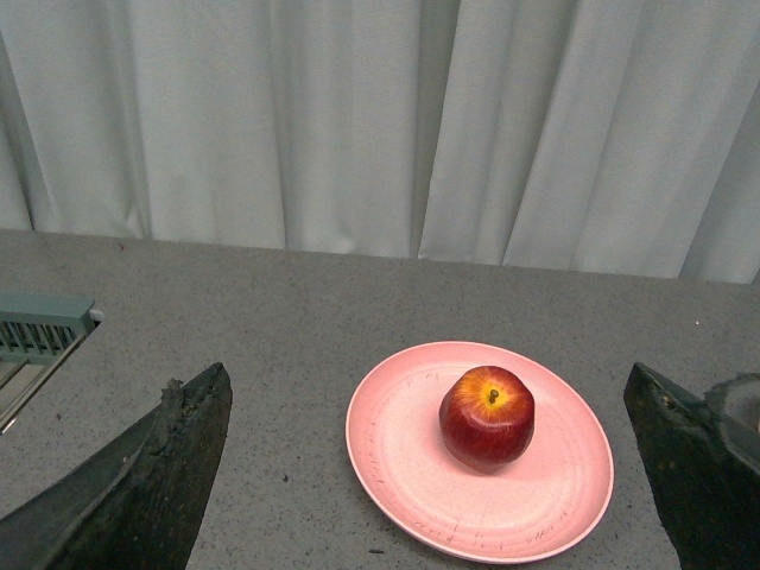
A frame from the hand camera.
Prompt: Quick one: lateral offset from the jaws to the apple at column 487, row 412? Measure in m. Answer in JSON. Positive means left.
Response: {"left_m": -0.075}

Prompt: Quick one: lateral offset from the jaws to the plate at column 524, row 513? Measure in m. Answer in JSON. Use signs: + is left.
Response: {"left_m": -0.106}

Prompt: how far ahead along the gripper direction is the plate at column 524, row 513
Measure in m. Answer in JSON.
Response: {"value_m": 0.158}

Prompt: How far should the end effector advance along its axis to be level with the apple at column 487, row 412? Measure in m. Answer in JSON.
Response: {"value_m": 0.195}

